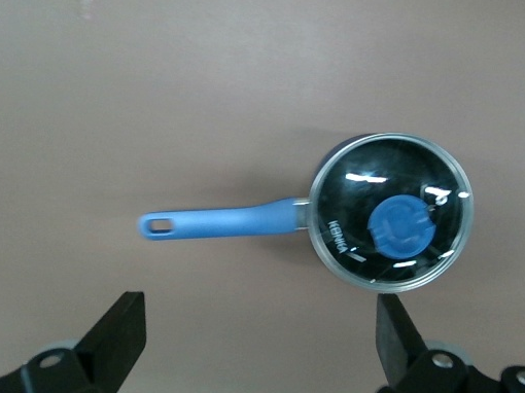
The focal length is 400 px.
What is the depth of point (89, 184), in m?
0.51
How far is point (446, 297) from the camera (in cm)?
51.7
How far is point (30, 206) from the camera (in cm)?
51.2
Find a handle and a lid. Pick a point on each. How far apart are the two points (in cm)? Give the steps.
Handle: pixel (217, 224), depth ≈ 41.4 cm
Lid: pixel (351, 198), depth ≈ 41.3 cm
Difference in the image plane ≈ 14.1 cm
Depth difference = 41.4 - 41.3 = 0.1 cm
Total distance = √(difference in the image plane² + depth difference²) = √(14.1² + 0.1²) = 14.1 cm
